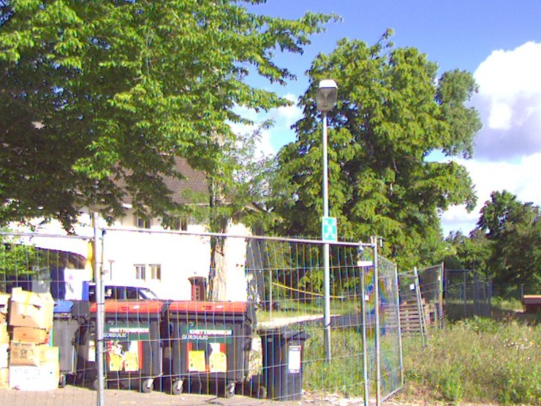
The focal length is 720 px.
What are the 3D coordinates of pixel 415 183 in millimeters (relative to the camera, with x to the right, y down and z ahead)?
(9127, -1054, 48645)

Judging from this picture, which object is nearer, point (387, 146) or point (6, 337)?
point (6, 337)

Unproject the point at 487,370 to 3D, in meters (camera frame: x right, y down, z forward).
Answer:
(3.26, 2.47, 11.29)

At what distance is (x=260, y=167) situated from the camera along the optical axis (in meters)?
20.4

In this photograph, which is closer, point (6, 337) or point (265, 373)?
point (265, 373)

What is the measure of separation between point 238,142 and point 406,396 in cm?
1191

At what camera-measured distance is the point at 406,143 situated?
50171 millimetres

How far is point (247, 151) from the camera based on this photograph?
72.5 feet

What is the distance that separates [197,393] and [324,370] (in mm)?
2282

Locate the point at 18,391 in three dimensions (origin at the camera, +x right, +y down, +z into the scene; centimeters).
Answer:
(-395, 282, 1068)

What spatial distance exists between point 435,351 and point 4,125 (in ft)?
31.0

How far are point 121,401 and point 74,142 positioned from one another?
7.37 meters

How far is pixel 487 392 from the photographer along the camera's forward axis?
10.9m

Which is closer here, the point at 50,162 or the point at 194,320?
the point at 194,320

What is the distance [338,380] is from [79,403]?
4331 millimetres

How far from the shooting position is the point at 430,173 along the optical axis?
48202 millimetres

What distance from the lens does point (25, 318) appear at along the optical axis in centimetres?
1111

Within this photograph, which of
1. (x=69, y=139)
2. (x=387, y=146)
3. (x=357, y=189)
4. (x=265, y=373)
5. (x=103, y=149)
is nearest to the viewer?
(x=265, y=373)

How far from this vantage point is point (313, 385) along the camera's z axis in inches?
453

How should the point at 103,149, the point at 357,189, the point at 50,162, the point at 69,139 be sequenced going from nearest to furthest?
the point at 103,149, the point at 69,139, the point at 50,162, the point at 357,189

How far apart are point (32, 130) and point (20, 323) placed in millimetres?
5885

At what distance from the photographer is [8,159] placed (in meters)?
15.6

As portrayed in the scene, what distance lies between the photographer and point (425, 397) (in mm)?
10853
